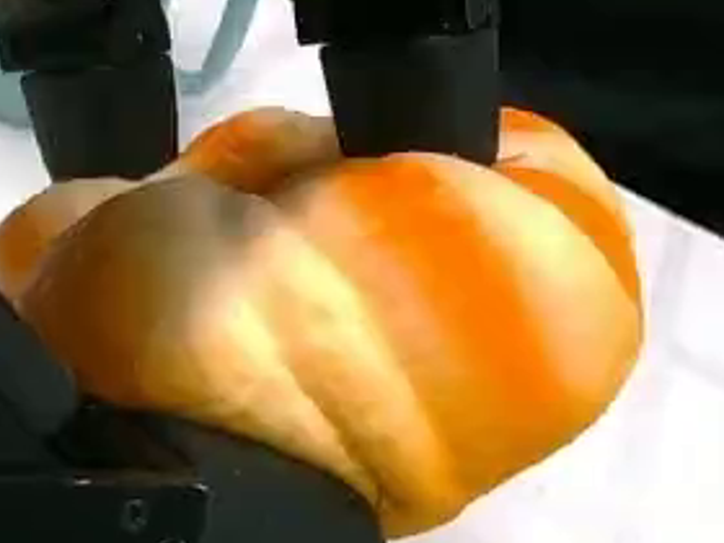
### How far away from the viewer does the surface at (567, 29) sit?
66.7 centimeters

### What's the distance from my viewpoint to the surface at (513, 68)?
68.0 centimeters

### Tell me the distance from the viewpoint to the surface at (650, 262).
41.3 centimeters

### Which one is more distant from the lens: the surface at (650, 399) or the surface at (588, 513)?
the surface at (650, 399)

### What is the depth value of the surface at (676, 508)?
31.7 centimeters

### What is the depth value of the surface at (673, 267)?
41.6 centimeters

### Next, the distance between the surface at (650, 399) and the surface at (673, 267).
8.5 centimeters

